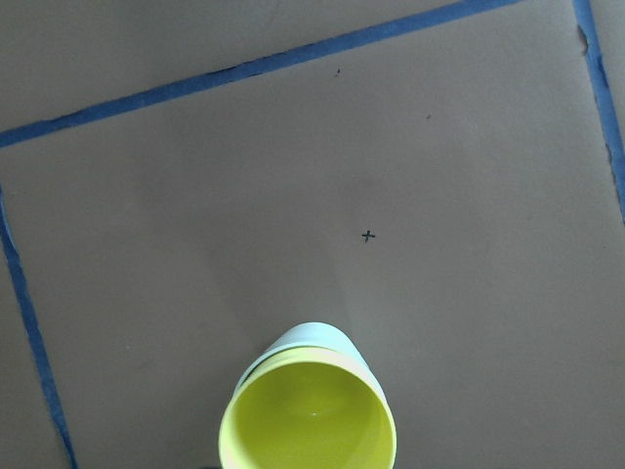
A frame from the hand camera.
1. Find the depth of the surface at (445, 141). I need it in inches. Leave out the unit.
11.9
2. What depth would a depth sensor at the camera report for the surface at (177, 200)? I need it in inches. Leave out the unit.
12.3
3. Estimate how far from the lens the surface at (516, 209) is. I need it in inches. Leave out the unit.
11.8
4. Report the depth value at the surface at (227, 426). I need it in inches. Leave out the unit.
8.9
